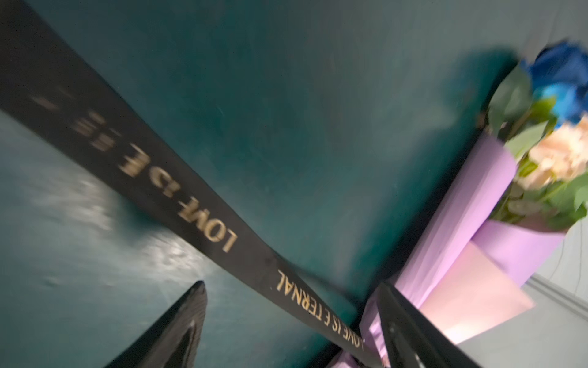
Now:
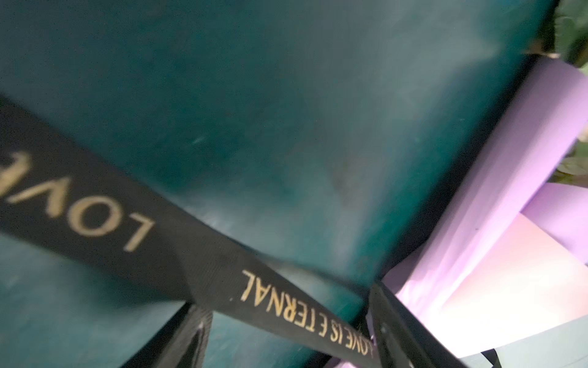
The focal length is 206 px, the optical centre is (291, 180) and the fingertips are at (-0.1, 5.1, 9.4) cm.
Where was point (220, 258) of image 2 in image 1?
[265, 260]
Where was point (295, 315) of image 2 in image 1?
[309, 306]
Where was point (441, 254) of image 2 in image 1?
[415, 271]
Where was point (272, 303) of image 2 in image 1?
[295, 295]
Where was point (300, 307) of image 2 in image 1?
[312, 301]
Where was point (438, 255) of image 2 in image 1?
[413, 271]
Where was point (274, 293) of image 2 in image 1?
[296, 288]
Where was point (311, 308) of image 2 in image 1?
[319, 303]
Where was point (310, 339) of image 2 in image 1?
[319, 326]
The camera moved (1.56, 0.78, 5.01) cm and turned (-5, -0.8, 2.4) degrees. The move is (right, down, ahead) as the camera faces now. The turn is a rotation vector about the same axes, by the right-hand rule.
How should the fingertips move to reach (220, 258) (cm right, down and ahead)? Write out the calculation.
In image 1: (265, 260)
Lens distortion: small
With the camera's turn undone = (265, 260) rotated by (5, 0.8, -2.4) degrees = (272, 241)
Disparity in x = 272 − 220 = 52 px
Pixels from centre = 272 − 291 = -19 px
Depth = (focal length × move right − pixels from centre × move ahead) / disparity = (206 × 1.56 − (-19) × 5.01) / 52 = (321.36 − (-95.19)) / 52 = 416.55 / 52 = 8.0 cm
Right of the camera ≈ -2.8 cm
Down from the camera ≈ 2.8 cm
From the fingertips = (right, down, depth) − fingertips = (-2.8, 2.8, 8.0) − (-0.1, 5.1, 9.4) = (-2.7, -2.3, -1.4) cm
Is that point where the fingertips would close? no
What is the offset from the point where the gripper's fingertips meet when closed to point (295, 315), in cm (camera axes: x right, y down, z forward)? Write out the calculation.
In image 1: (309, 306)
Lens distortion: small, but non-square pixels can throw off triangulation
Estimated depth ≈ 9.8 cm
Right of the camera ≈ 0.2 cm
Down from the camera ≈ 6.0 cm
From the fingertips = (right, down, depth) − fingertips = (0.2, 6.0, 9.8) − (-0.1, 5.1, 9.4) = (0.3, 0.9, 0.4) cm
Is that point where the fingertips would close? maybe
